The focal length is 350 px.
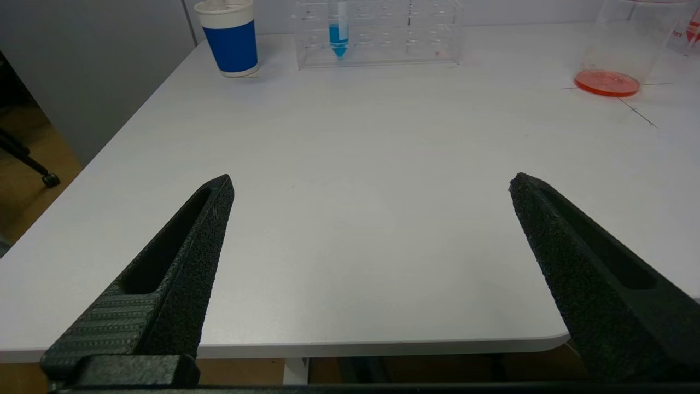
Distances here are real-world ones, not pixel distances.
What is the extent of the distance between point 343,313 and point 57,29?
0.854 m

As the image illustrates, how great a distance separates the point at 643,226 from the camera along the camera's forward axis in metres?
0.268

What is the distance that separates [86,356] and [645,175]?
400mm

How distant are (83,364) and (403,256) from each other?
218 mm

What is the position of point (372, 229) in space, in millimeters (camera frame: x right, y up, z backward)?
(20, -28, -281)

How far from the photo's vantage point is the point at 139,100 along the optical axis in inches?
31.98

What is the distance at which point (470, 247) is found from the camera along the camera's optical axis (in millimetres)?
263

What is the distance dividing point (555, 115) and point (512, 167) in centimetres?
11.8

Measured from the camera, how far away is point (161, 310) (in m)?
0.072

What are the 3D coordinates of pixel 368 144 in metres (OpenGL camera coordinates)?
(0.023, 0.052, -0.370)

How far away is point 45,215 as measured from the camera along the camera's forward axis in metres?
0.319

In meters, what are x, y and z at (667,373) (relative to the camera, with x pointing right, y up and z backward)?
(0.056, -0.031, -0.061)

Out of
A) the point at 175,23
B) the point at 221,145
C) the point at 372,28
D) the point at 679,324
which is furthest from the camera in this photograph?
the point at 175,23

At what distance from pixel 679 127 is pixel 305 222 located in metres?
0.392

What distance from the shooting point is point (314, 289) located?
0.244 m

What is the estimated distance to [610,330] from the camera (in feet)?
0.240

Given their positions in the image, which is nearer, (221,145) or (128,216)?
(128,216)

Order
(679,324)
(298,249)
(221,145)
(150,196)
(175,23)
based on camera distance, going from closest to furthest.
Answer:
(679,324), (298,249), (150,196), (221,145), (175,23)

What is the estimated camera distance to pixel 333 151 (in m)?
0.363

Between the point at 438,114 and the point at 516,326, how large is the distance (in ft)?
0.842

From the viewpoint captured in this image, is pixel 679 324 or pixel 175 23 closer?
pixel 679 324

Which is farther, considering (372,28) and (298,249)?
(372,28)

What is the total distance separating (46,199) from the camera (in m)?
1.570
